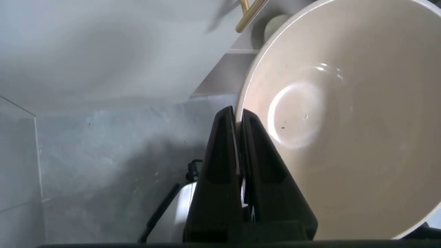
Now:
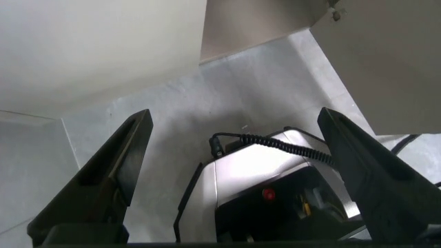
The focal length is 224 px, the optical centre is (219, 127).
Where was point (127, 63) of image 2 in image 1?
[137, 83]
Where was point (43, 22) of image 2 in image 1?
[108, 41]
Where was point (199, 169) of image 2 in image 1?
[176, 189]
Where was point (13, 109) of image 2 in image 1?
[10, 98]
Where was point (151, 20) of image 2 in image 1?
[179, 58]
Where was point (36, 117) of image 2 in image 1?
[21, 110]
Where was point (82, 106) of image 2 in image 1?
[69, 110]
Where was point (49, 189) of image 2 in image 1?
[11, 187]
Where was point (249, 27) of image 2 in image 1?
[234, 77]
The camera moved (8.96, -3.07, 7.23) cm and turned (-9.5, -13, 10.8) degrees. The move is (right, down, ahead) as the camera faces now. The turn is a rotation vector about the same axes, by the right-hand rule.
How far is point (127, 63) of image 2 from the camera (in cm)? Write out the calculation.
Match in image 1: (137, 83)
Lens distortion: small
Corrected for the turn = (137, 83) rotated by (9.5, 13, -10.8) degrees = (179, 58)
Disparity in x = 179 − 127 = 52 px
Pixels from centre = 179 − 219 = -40 px
Depth = (focal length × move right − pixels from centre × move ahead) ÷ disparity = (224 × 8.96 − (-40) × 7.23) ÷ 52 = (2007.04 − (-289.2)) ÷ 52 = 2296.24 ÷ 52 = 44.2 cm
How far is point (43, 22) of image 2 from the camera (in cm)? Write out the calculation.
Match in image 1: (108, 41)
Lens distortion: small
Corrected for the turn = (108, 41) rotated by (9.5, 13, -10.8) degrees = (144, 24)
Disparity in x = 144 − 43 = 101 px
Pixels from centre = 144 − 219 = -75 px
Depth = (focal length × move right − pixels from centre × move ahead) ÷ disparity = (224 × 8.96 − (-75) × 7.23) ÷ 101 = (2007.04 − (-542.25)) ÷ 101 = 2549.29 ÷ 101 = 25.2 cm
